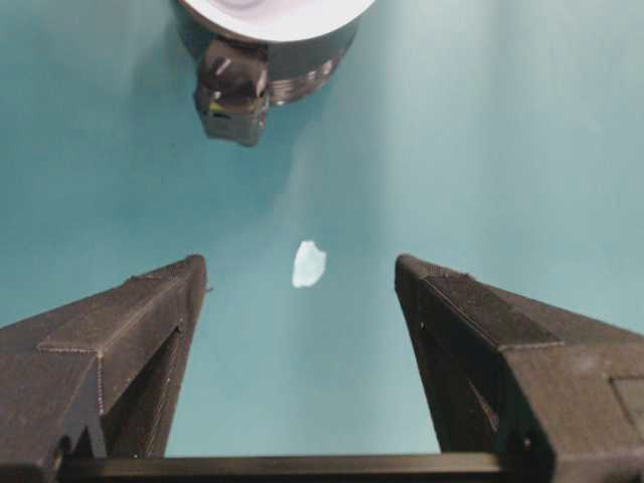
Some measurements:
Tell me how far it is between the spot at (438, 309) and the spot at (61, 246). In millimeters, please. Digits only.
170
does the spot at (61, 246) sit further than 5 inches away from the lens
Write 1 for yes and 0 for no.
1
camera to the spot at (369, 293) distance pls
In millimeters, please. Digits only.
254
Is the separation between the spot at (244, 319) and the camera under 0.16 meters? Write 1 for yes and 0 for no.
0
